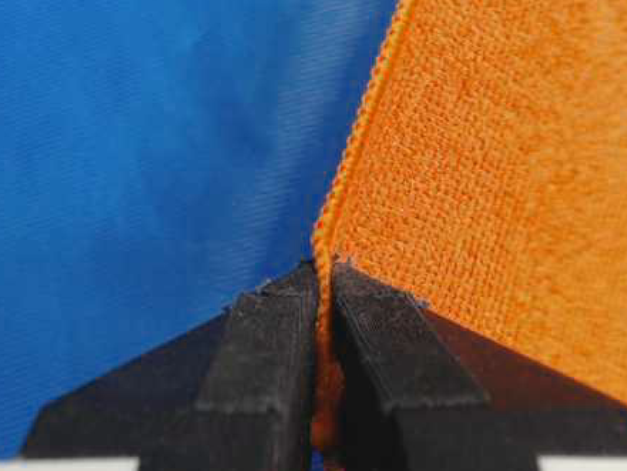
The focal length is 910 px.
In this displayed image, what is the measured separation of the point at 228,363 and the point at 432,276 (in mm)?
92

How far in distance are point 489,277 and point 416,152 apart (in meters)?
0.032

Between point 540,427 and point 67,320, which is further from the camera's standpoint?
point 67,320

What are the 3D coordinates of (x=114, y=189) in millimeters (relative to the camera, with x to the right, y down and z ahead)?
(-46, -11, 210)

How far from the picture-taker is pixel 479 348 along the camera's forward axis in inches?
4.44

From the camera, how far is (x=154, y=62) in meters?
0.222

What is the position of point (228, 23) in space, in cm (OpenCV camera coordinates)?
(-2.1, -5.2, 22.5)

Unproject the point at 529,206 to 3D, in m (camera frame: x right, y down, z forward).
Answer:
(0.047, -0.006, 0.198)

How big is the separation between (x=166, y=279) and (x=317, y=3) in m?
0.079

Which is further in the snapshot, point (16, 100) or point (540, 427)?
point (16, 100)

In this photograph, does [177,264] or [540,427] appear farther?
[177,264]

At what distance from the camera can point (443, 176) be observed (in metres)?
0.199

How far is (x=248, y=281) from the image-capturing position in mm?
202

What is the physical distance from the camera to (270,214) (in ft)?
0.682

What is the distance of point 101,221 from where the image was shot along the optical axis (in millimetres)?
208

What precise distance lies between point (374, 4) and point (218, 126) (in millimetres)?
49

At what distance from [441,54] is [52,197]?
0.095 m

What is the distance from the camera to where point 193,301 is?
0.201 meters

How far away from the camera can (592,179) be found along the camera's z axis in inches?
7.91

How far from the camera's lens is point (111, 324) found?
199 millimetres
